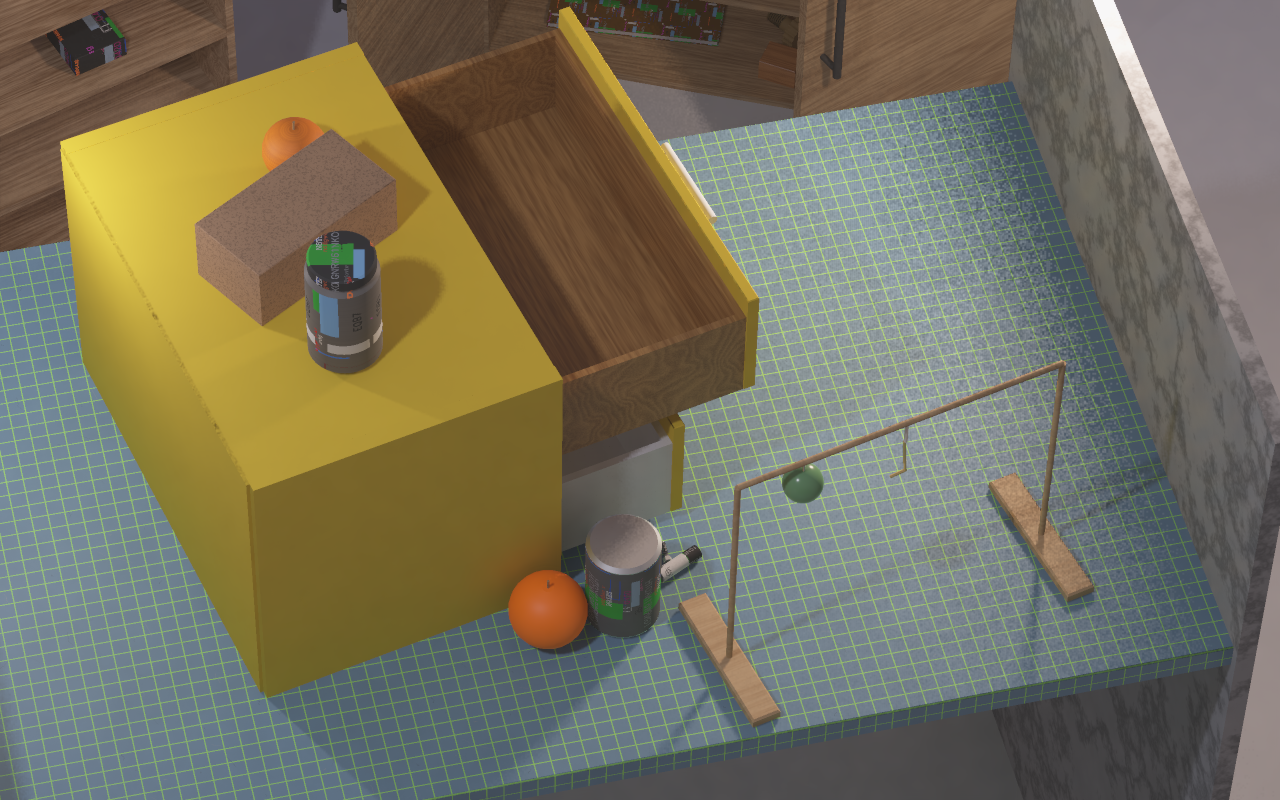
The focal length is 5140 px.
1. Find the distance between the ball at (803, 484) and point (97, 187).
0.75 m
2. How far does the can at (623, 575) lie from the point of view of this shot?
4.95 m
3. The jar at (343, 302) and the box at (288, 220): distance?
0.15 m
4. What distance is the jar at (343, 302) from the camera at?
4.73 m
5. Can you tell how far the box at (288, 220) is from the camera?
4.84 m
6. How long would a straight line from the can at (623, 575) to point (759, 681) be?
0.17 m
